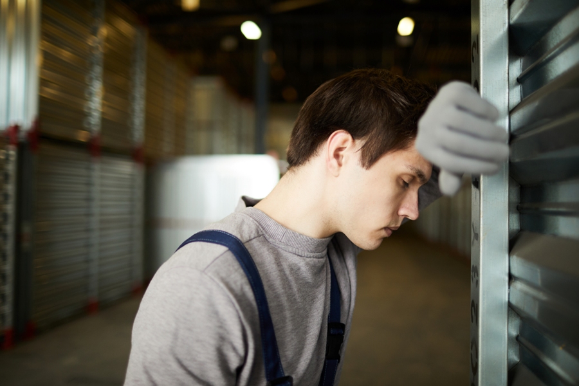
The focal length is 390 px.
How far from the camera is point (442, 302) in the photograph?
6.62 metres

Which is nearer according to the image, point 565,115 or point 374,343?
point 565,115

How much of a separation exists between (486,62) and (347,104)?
1.79 ft

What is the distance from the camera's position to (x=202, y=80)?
9.18m

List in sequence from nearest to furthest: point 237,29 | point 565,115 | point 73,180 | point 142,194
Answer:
1. point 565,115
2. point 73,180
3. point 142,194
4. point 237,29

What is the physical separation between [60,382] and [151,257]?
11.2 feet

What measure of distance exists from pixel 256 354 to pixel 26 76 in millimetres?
4598

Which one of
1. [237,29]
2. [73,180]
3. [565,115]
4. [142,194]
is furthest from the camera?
[237,29]

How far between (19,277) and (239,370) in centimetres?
428

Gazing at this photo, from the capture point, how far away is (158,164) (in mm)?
7027

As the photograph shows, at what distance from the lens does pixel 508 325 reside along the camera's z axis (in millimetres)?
918

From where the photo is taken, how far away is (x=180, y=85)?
7.77m

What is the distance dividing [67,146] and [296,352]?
4.90 metres

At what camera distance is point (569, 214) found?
2.43 ft

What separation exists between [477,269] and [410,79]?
829 mm

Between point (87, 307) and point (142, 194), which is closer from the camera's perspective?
point (87, 307)

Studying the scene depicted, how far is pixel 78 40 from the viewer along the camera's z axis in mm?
5016

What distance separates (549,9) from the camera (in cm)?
79

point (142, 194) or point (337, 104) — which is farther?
point (142, 194)

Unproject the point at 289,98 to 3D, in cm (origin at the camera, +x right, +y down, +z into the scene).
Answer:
(-2, -452, 1881)

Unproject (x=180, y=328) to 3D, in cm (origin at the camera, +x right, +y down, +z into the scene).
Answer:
(-30, 37, 107)

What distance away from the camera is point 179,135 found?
25.8 feet

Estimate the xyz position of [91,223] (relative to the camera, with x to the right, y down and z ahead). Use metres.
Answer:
(-2.76, 0.43, 5.48)
